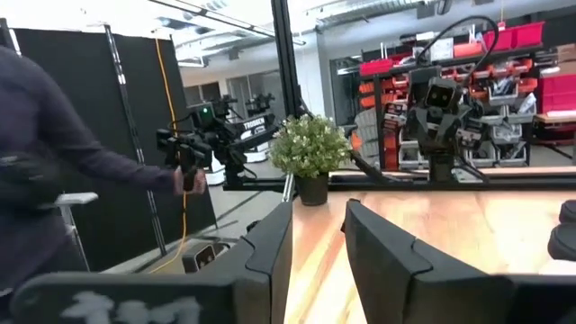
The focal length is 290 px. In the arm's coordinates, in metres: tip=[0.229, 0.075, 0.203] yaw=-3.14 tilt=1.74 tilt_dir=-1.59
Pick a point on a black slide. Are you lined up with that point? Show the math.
Black slide: at (559, 234)
Going straight down, the gripper lands: below the image
Error right in the image ≈ 0.263 m
Error up in the image ≈ 0.186 m
Image right, in the arm's axes = (cos(yaw), sin(yaw)) = (cos(-3.14), sin(-3.14)) = (-1.000, -0.002)
Image up, in the arm's axes = (-sin(yaw), cos(yaw)) = (0.002, -1.000)
Move = error right * image right + error up * image up = 0.263 * (-1.000, -0.002) + 0.186 * (0.002, -1.000) = (-0.263, -0.187) m
New position = tip + move = (0.229, 0.075) + (-0.263, -0.187) = (-0.034, -0.112) m
Length of the move = sqrt((-0.263)^2 + (-0.187)^2) = 0.323 m
Lined up (within 0.02 m)? 0.323 >= 0.02, so no
